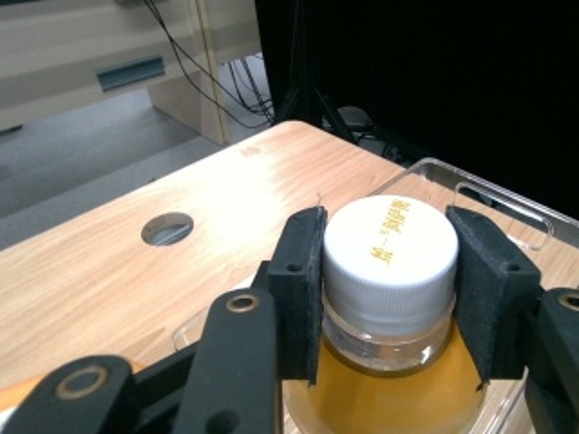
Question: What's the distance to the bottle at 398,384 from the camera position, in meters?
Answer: 0.090 m.

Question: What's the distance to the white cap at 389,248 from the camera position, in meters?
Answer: 0.088 m.

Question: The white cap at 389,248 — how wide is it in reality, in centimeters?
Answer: 2.8 cm.

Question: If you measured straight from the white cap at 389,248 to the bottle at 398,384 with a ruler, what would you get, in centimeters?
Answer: 3.2 cm.

